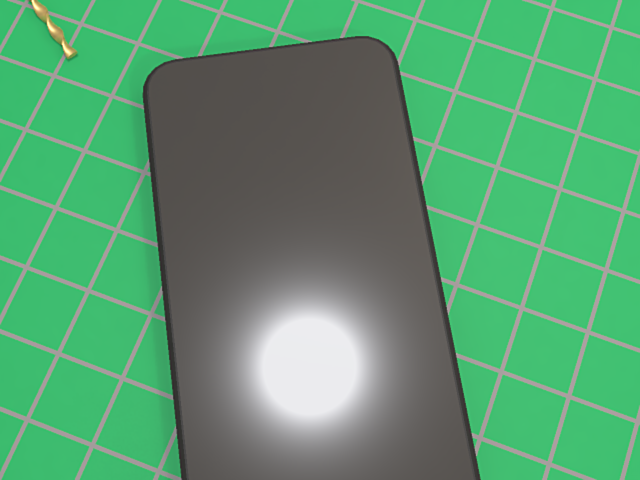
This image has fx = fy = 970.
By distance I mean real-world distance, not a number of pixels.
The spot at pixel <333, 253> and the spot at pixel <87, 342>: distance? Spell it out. seven centimetres
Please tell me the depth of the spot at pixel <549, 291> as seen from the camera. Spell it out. twenty-six centimetres
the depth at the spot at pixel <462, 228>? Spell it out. twenty-seven centimetres
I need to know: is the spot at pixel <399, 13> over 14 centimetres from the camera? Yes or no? yes
